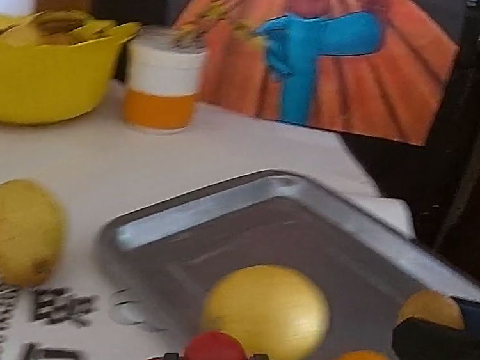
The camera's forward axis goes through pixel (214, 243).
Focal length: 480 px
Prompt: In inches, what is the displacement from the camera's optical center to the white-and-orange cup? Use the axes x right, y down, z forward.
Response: [-2.1, -6.9, 17.9]

